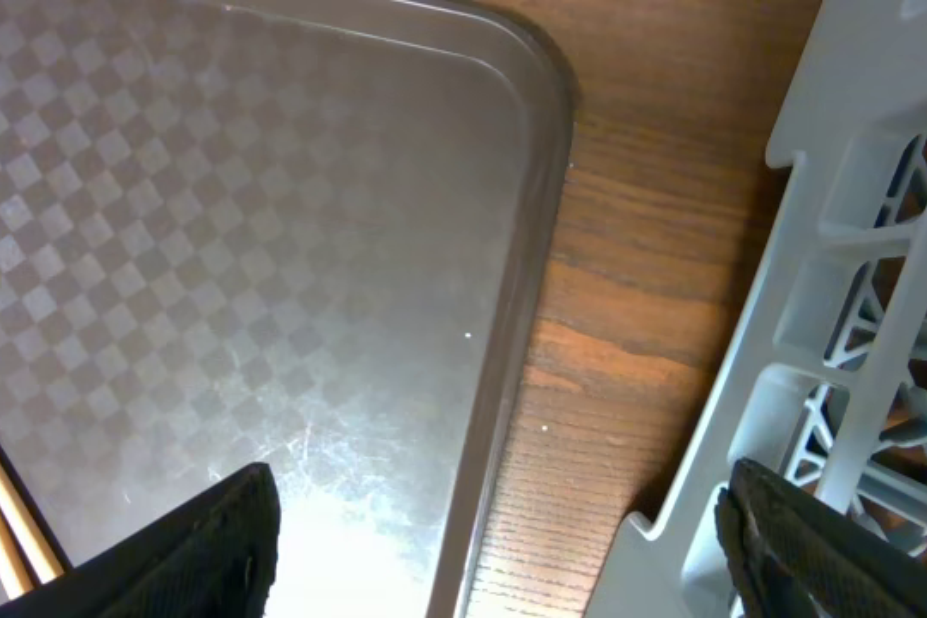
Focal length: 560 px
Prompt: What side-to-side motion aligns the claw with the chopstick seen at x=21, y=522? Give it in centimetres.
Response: 20.0 cm to the left

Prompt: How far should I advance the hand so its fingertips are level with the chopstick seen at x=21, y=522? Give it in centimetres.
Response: 10.2 cm

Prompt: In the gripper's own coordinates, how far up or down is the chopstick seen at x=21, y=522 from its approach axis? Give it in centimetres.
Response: 10.9 cm down

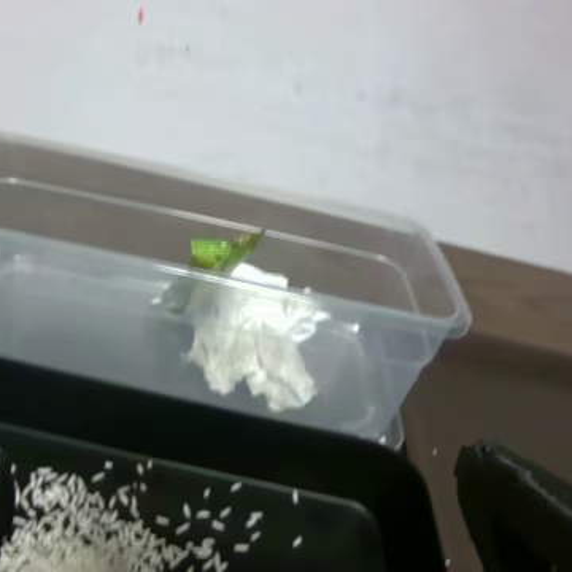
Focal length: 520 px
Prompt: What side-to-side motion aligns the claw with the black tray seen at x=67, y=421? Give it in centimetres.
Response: 8.8 cm to the left

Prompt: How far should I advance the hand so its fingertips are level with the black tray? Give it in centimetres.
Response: 14.6 cm

